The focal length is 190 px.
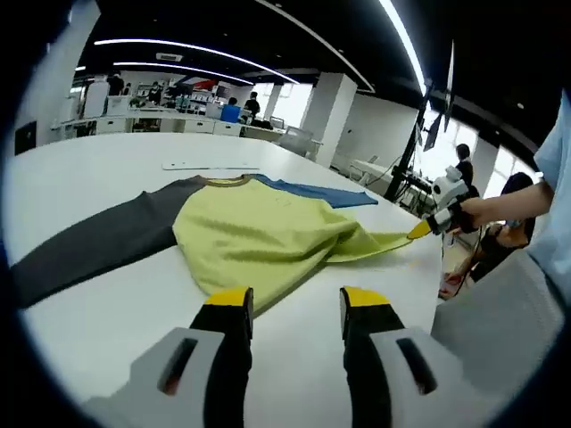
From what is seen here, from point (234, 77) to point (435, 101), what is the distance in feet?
20.835

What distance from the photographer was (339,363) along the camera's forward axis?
0.398 feet

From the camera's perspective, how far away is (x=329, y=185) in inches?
24.51

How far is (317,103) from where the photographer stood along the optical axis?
4123 millimetres

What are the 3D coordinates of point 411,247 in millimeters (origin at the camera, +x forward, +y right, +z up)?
(373, 274, -91)

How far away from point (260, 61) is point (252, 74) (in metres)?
1.372

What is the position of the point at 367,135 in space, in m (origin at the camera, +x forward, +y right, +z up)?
(4.533, 1.946, 1.983)

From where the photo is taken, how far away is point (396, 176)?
90.4 cm

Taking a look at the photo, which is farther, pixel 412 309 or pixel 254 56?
pixel 254 56

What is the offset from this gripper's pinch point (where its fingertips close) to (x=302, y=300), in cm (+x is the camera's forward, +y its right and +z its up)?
(6.0, 1.1, -4.8)

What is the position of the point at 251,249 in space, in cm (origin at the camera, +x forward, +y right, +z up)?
(21.8, -5.2, -4.8)

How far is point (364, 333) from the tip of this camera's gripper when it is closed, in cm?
7.0

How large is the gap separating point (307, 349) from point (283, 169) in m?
0.576

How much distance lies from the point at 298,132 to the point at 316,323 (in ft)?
10.198

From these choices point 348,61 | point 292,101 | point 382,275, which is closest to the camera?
point 382,275

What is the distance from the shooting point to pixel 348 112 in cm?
427.7

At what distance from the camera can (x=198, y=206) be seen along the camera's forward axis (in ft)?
0.904

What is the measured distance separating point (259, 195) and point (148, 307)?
0.975 ft

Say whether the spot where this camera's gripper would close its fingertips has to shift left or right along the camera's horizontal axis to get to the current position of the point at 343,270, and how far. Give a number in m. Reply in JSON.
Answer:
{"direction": "right", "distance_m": 0.070}

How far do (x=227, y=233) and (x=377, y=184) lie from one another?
2576mm

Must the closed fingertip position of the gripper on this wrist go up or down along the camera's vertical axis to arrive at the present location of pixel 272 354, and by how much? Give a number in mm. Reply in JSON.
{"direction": "down", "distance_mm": 70}

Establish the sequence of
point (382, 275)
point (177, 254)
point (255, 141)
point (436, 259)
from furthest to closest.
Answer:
point (255, 141) > point (436, 259) > point (382, 275) > point (177, 254)

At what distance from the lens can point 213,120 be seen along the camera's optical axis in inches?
82.90

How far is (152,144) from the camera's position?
0.522m

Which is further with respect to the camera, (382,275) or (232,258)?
(382,275)

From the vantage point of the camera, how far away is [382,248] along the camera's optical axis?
0.291 metres

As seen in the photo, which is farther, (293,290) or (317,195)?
(317,195)
